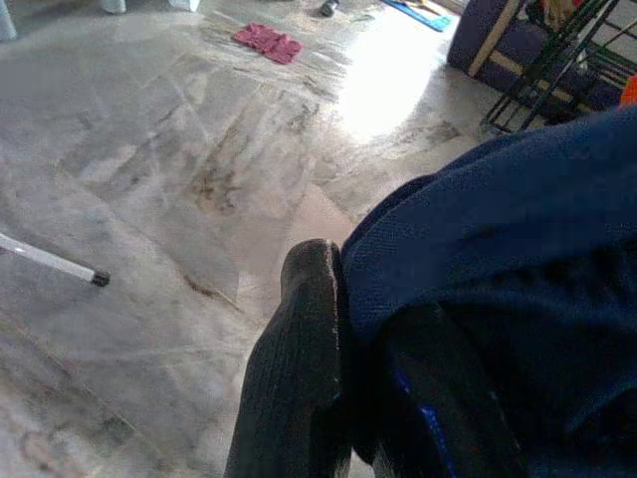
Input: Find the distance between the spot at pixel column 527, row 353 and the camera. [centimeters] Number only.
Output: 7.3
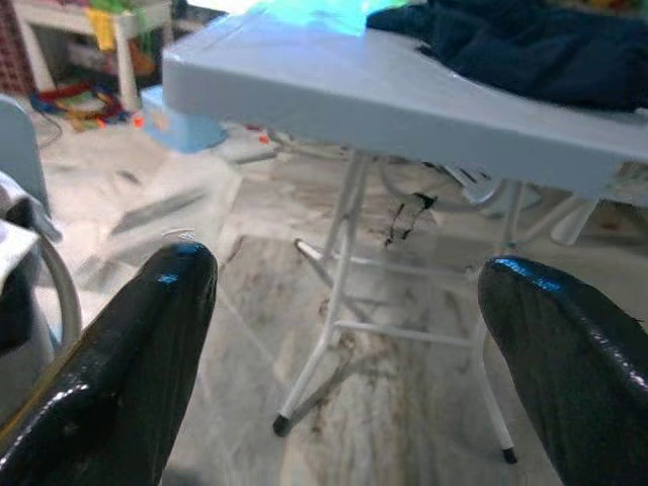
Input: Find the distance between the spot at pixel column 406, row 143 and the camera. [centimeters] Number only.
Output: 32.2
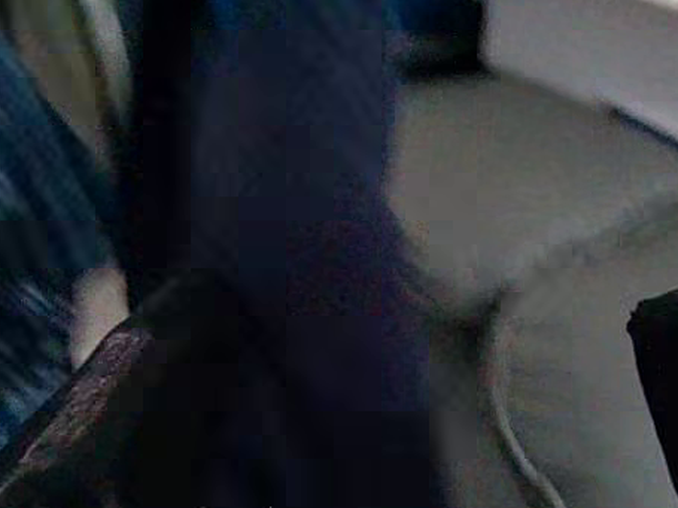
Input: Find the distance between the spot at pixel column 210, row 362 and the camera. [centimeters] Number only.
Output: 8.7
